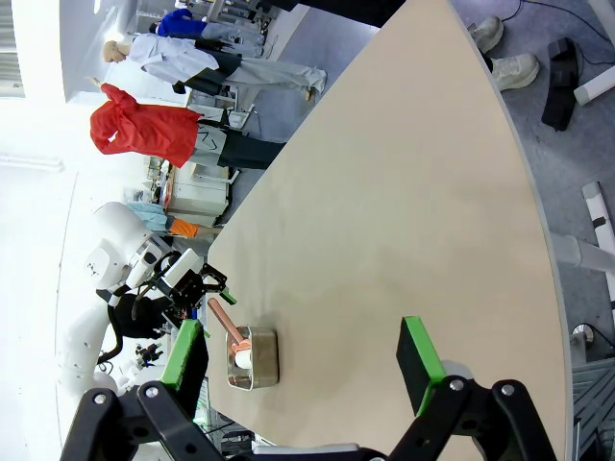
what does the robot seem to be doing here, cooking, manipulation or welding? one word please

manipulation

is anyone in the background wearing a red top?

yes, someone in the background has a red hooded top on.

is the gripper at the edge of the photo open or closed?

the gripper is open, with its two fingers spread apart.

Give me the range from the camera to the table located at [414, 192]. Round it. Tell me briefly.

Looking through the camera, the table located at [414, 192] is about 36 cm away.

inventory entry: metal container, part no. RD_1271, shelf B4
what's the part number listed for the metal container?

the part number listed is RD_1271.

